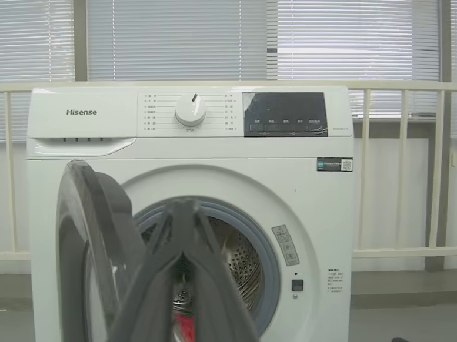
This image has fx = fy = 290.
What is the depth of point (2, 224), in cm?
115.8
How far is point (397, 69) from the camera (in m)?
1.195
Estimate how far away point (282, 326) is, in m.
0.508
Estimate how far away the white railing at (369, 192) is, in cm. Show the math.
Real size ≈ 73.6 cm
Edge pixels: (369, 257), (371, 80)
Size in the image = √((371 - 369)² + (257 - 80)²) = 177 px
Distance from the camera = focal length · real size / size in the image = 290 · 73.6 / 177 = 120.6 cm
